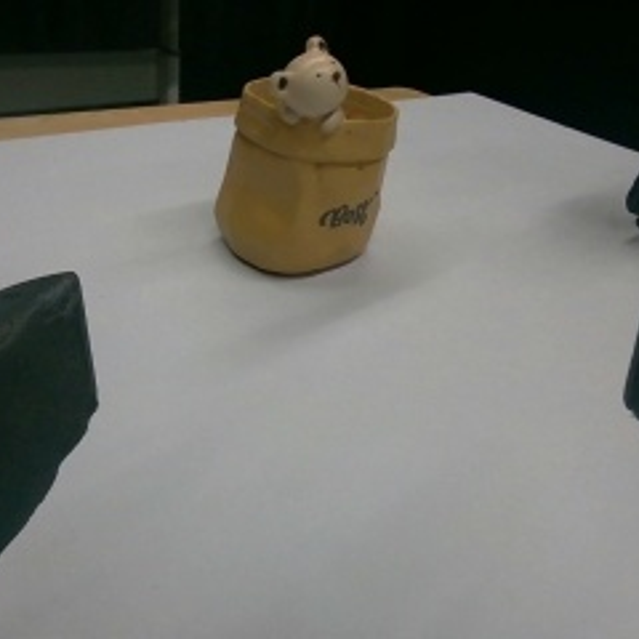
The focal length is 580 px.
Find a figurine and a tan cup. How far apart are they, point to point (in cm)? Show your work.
Figurine: at (310, 86), depth ≈ 22.9 cm
Tan cup: at (296, 206), depth ≈ 26.4 cm
Offset in the image plane ≈ 4.1 cm
Depth offset = 26.4 − 22.9 = 3.5 cm
Straight-line distance = √(offset in the image plane² + depth offset²) = √(4.1² + 3.5²) = 5.4 cm
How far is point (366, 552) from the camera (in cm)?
16.9
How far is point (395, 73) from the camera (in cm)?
137.4
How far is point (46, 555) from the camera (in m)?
0.155
